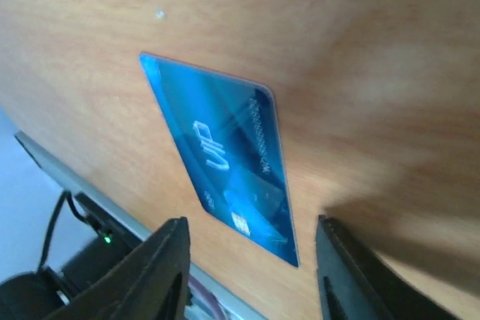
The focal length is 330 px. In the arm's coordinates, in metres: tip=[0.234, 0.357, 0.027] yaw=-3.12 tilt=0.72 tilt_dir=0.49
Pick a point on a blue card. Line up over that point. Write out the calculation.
Blue card: at (228, 159)
Spot straight below the gripper: (282, 199)
Gap right in the picture ≈ -0.022 m
Gap up in the picture ≈ 0.003 m
Picture right, in the arm's axes = (cos(yaw), sin(yaw)) = (cos(-3.12), sin(-3.12)) = (-1.000, -0.022)
Picture up, in the arm's axes = (-sin(yaw), cos(yaw)) = (0.022, -1.000)
Move = gap right · picture right + gap up · picture up = -0.022 · (-1.000, -0.022) + 0.003 · (0.022, -1.000) = (0.022, -0.003) m
Goal = tip + move = (0.234, 0.357) + (0.022, -0.003) = (0.256, 0.354) m
Distance to move = √(0.022² + (-0.003)²) = 0.022 m
Already lined up (within 0.02 m)? 0.022 ≥ 0.02, so no
